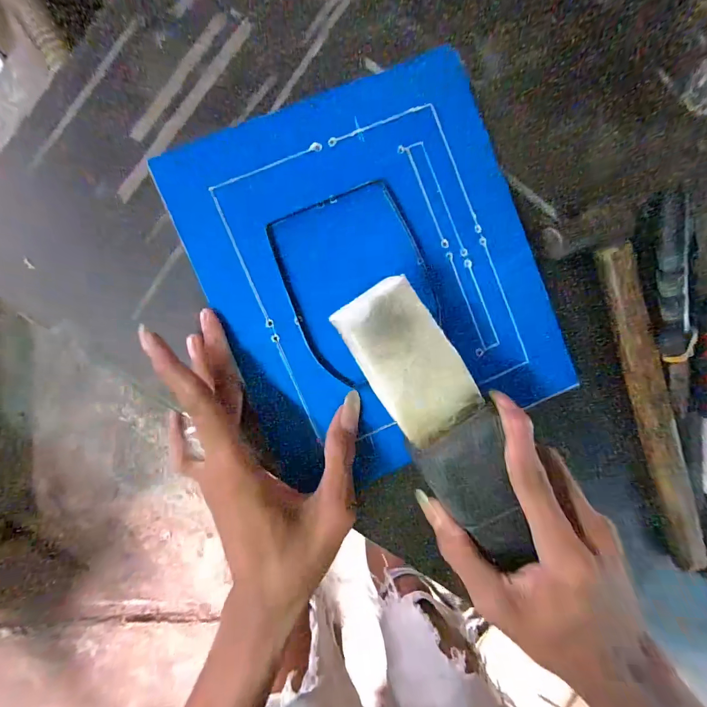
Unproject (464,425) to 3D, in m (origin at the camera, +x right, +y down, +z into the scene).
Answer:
(0.062, 0.040, 0.207)

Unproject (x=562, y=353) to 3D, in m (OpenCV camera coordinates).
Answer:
(0.144, 0.000, 0.255)

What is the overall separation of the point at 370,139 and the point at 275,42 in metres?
0.095

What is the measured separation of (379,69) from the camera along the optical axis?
249mm

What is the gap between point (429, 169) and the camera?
0.786ft

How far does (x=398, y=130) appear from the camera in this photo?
0.772 feet

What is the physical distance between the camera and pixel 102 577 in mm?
1035

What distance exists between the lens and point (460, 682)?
0.471 m

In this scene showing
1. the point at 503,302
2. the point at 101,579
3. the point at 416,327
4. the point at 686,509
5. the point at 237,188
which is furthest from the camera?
the point at 101,579

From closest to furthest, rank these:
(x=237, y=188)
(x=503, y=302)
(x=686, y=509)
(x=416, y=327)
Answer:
(x=416, y=327), (x=237, y=188), (x=503, y=302), (x=686, y=509)

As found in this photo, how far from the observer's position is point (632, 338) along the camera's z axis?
0.263m

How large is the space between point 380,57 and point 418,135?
0.065 meters

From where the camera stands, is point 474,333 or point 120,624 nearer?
point 474,333

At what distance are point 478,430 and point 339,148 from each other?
19.1cm

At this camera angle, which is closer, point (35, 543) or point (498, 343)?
point (498, 343)

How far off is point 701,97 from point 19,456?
1462mm

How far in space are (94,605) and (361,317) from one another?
1.331 m

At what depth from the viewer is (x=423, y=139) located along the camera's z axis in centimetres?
23.7

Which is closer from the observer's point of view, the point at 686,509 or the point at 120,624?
the point at 686,509

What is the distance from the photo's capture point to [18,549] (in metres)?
1.088

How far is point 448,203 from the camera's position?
9.54 inches

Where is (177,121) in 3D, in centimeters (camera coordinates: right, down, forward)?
(-11.1, -14.7, 23.4)

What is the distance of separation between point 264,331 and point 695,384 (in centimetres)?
31.5
